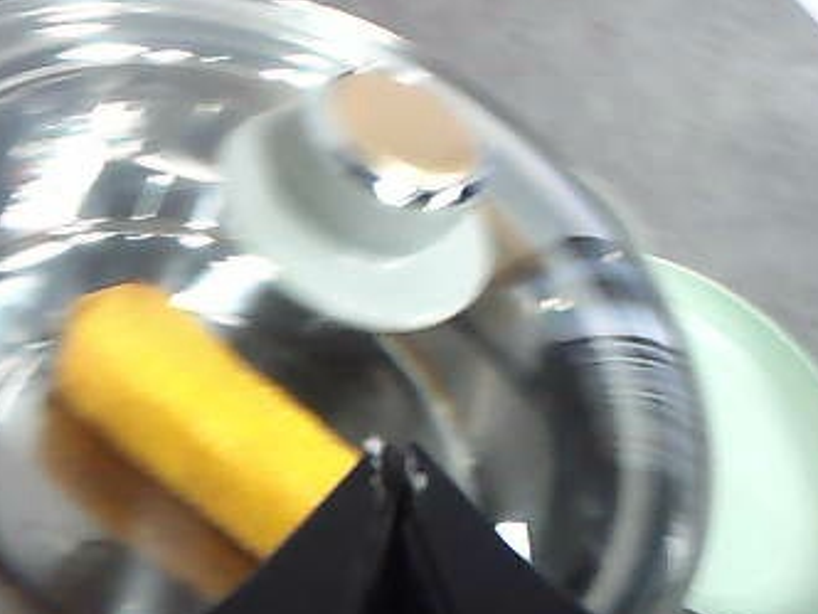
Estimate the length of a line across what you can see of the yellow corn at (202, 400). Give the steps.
True size ≈ 3.8 cm
Endpoints: (143, 474), (238, 358)
Size in pixels = √((238 - 143)² + (474 - 358)²) = 150 px
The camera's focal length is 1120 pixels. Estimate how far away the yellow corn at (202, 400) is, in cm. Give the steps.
Depth = focal length · true size / size in pixels = 1120 · 3.8 / 150 = 28.4 cm
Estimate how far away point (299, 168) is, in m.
0.253
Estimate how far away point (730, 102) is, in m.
0.794
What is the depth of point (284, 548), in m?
0.103
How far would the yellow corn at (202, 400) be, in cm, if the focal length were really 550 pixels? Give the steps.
Depth = focal length · true size / size in pixels = 550 · 3.8 / 150 = 13.9 cm
